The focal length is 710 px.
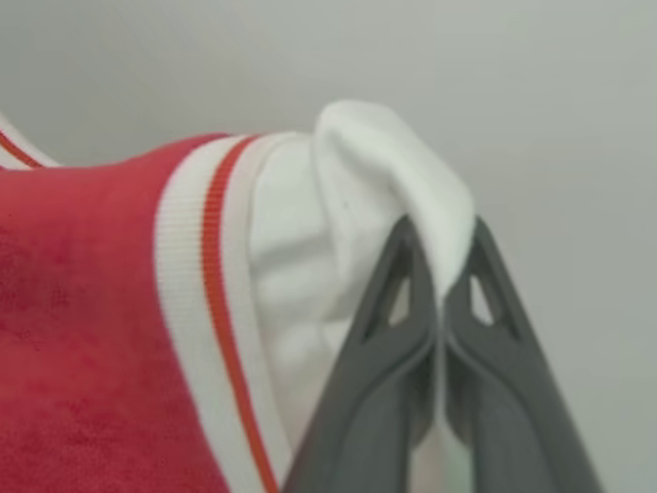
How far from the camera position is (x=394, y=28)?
33.7cm

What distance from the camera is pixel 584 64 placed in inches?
12.17

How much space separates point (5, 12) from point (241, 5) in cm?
15.6

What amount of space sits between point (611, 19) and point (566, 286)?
0.15 meters

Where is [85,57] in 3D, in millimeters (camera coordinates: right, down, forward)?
(-139, -110, 420)

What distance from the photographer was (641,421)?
0.40m

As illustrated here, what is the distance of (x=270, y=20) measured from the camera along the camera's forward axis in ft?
1.19

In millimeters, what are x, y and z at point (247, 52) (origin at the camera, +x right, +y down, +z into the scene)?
(-43, -104, 377)

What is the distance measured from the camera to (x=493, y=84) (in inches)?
13.03

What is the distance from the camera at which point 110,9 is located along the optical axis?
0.40m

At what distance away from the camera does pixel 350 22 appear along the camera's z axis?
13.56 inches

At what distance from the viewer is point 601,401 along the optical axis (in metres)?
0.40

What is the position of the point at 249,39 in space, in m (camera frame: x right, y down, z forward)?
(-0.042, -0.109, 0.372)

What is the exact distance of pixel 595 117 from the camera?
319mm

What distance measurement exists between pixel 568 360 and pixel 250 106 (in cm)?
23.0
